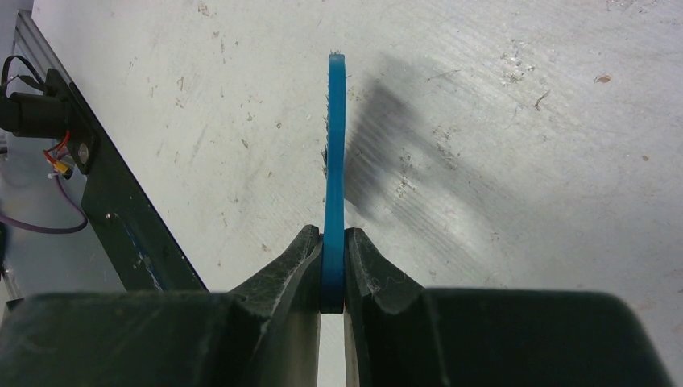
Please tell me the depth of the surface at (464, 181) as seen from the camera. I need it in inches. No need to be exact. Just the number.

8

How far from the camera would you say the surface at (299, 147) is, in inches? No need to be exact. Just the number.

11

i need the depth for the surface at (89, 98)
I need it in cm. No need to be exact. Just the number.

51

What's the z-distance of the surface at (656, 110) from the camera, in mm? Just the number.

162

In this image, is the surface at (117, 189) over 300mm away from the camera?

Yes

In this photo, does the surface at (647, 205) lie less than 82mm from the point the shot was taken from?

No

